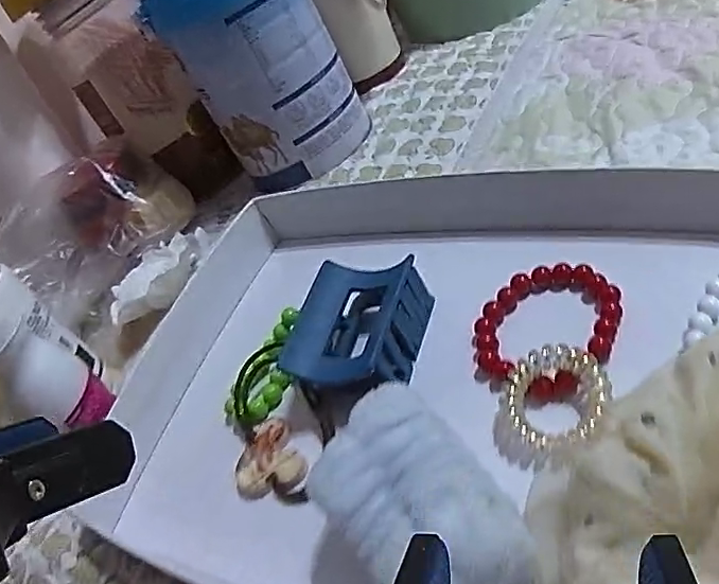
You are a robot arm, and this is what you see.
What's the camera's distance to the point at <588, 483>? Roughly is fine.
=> 18cm
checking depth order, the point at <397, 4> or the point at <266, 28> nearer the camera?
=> the point at <266, 28>
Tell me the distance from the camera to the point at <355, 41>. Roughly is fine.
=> 49cm
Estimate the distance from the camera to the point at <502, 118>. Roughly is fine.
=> 40cm
